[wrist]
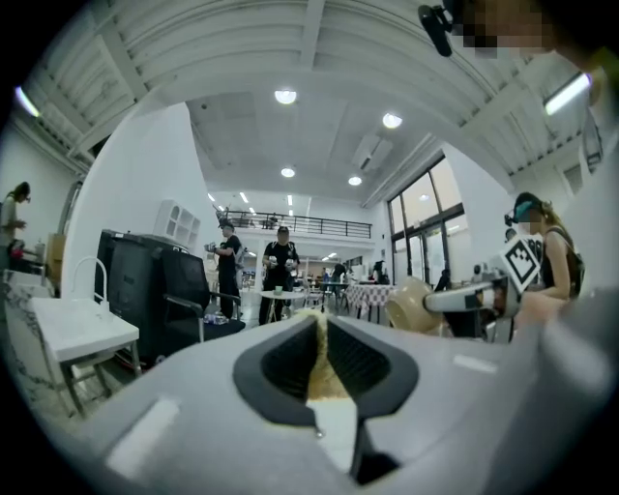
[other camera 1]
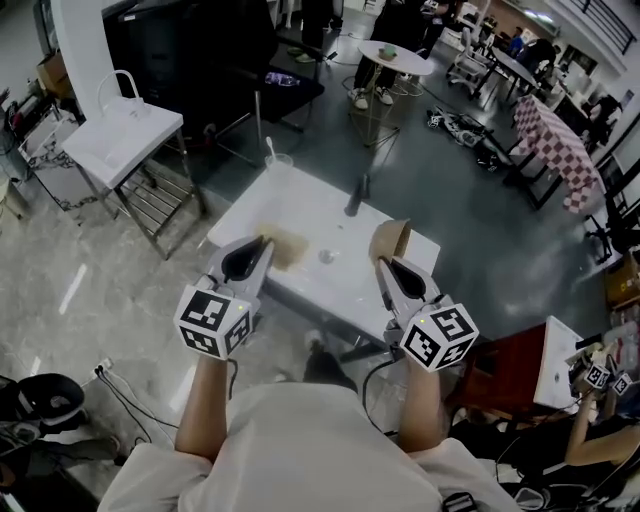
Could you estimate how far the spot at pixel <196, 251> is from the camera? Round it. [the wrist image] Approximately 9 ft.
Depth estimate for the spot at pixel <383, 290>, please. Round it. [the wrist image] Approximately 7 ft.
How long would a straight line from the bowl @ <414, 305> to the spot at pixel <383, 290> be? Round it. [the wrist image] Approximately 7 ft.
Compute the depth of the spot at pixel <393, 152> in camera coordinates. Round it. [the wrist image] Approximately 15 ft.
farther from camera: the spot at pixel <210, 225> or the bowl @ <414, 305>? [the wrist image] The spot at pixel <210, 225>.
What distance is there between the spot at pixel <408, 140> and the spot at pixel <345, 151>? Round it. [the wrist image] Approximately 8 ft.
